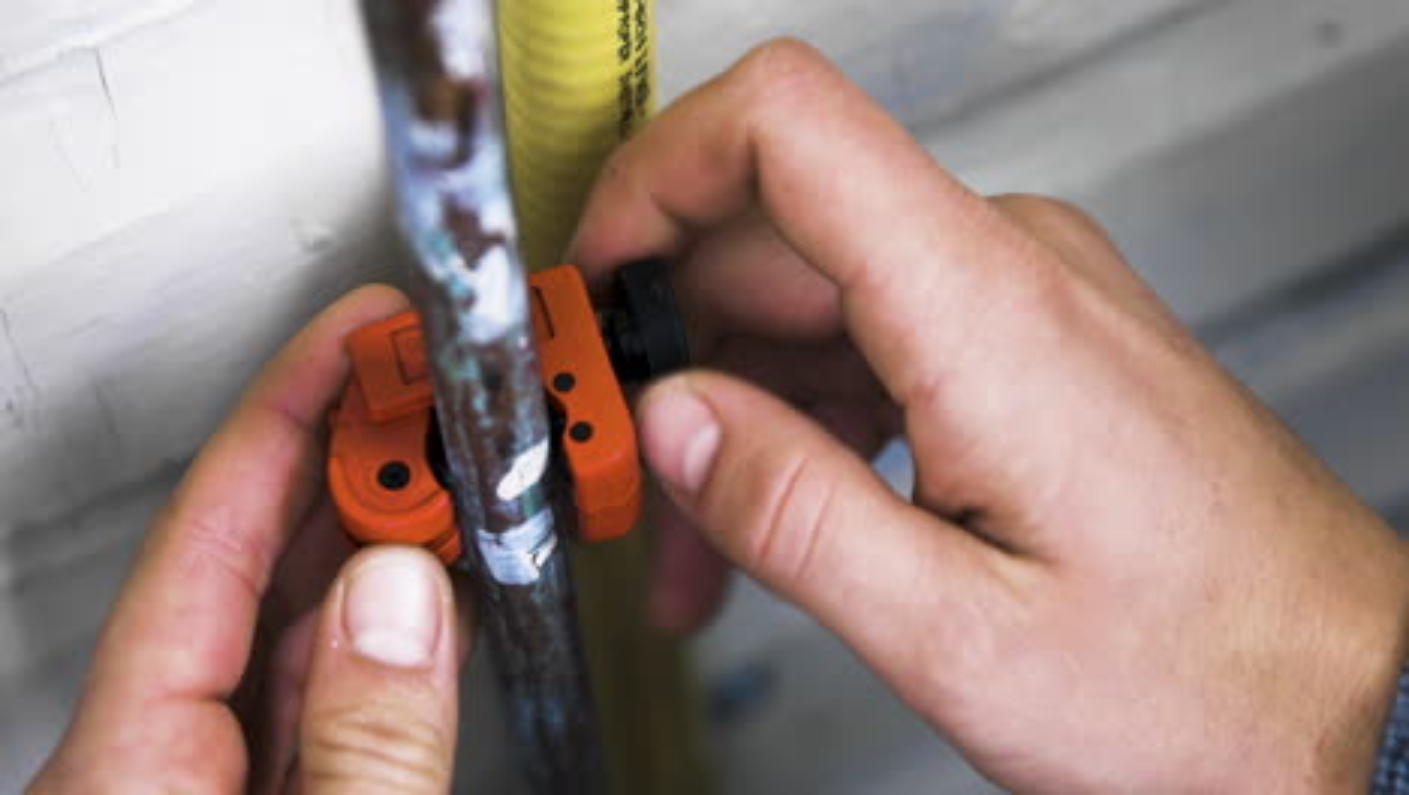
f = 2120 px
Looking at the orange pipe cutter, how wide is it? The orange pipe cutter: about 42 mm.
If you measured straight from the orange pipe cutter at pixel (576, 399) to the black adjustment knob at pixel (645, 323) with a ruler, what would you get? My estimate is 22 mm.
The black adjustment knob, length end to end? My estimate is 18 mm.
